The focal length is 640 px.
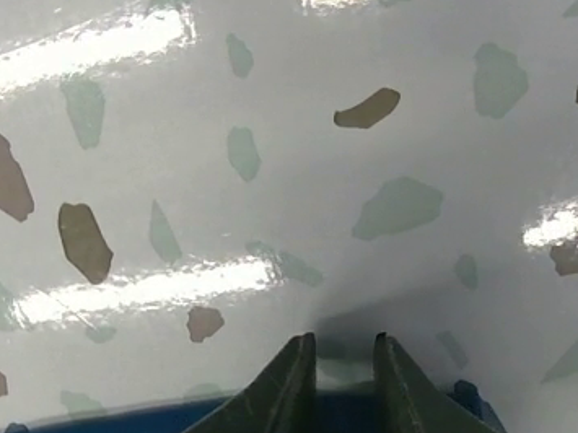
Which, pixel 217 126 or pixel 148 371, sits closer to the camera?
pixel 217 126

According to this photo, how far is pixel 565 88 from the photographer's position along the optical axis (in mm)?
121

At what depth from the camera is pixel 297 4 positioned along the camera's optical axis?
0.129 meters

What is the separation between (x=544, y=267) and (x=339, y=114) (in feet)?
0.178

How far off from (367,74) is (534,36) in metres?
0.033

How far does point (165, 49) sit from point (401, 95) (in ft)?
0.163

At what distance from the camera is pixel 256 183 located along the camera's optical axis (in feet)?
0.468

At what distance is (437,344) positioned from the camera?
144 millimetres

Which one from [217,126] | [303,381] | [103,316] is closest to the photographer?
[303,381]

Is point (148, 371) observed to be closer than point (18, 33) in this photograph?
No

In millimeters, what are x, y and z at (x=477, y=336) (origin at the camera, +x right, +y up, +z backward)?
(43, -27, -141)

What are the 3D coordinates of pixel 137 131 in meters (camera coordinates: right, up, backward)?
(-0.033, 0.018, -0.145)

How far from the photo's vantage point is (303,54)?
0.433 ft

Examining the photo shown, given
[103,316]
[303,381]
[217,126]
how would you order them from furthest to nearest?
[103,316], [217,126], [303,381]

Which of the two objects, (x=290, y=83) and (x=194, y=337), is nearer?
(x=290, y=83)

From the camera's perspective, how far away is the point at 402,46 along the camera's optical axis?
127 millimetres

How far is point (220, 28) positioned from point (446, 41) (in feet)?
0.149

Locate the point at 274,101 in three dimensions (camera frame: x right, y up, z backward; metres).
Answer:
(-0.003, 0.023, -0.136)

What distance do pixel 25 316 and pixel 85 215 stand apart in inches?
1.39

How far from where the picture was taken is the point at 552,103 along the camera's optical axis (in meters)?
0.123

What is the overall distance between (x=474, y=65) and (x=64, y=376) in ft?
0.421

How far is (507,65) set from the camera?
123 mm

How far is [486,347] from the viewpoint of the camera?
0.141m
